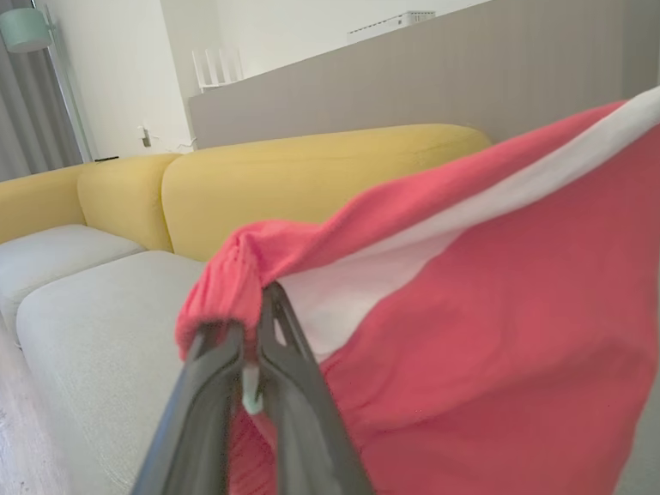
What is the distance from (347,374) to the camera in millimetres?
116

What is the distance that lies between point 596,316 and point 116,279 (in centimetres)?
126.5

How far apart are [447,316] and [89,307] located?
1094mm

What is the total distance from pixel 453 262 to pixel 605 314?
2.28 inches

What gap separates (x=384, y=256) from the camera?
0.409 feet

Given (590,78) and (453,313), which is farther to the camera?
(590,78)

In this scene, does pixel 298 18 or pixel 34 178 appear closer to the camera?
pixel 298 18

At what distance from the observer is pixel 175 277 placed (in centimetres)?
114.6

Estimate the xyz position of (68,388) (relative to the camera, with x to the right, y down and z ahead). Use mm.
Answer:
(-492, 268, 709)

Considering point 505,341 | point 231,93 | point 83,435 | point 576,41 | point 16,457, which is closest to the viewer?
point 505,341

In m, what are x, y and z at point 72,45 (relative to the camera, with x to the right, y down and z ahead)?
(-1.646, -1.325, 2.462)

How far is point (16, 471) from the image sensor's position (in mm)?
929

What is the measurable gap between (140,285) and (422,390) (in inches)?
43.98

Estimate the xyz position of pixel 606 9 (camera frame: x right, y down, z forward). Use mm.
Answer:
(452, -393, 776)

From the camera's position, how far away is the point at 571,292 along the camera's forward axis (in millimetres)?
150

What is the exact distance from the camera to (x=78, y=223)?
2340mm

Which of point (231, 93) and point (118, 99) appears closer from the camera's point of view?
point (231, 93)

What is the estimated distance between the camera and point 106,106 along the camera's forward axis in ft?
7.792

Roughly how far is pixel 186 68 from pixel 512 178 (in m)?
1.909

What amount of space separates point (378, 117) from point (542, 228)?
1048mm

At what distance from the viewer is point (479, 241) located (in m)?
0.139

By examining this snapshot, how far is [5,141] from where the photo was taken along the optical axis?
2.706 meters

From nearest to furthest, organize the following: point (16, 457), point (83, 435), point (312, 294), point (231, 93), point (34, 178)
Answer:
point (312, 294) < point (83, 435) < point (16, 457) < point (231, 93) < point (34, 178)
